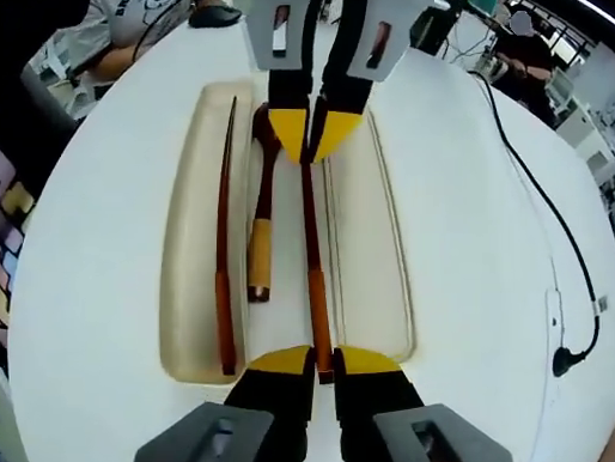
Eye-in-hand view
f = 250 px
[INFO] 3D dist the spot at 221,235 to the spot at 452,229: 18.7 cm.
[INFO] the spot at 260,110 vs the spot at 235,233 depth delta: 4.0 cm.
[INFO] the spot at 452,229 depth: 19.5 cm.
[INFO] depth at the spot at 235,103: 21.5 cm.
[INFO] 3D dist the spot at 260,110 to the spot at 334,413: 24.2 cm.
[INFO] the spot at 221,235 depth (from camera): 16.2 cm.
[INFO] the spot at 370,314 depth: 15.7 cm.
